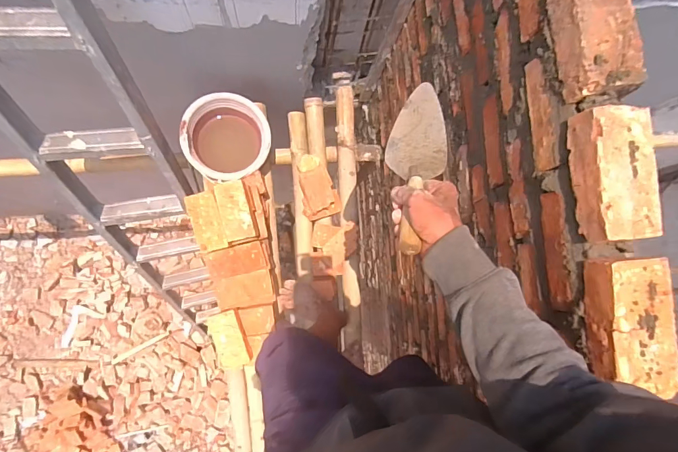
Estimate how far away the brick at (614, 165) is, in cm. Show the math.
Endpoints: (606, 104), (621, 240)
Real span ≈ 15.9 cm
Apparent span = √((621 − 606)² + (240 − 104)²) = 137 px
Focal length ≈ 390 px
Depth = focal length × real span ÷ apparent span = 390 × 15.9 ÷ 137 = 45.3 cm
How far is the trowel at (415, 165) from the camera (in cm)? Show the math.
Endpoints: (417, 86), (417, 253)
Real span ≈ 25.2 cm
Apparent span = 253 − 86 = 167 px
Depth = focal length × real span ÷ apparent span = 390 × 25.2 ÷ 167 = 58.9 cm
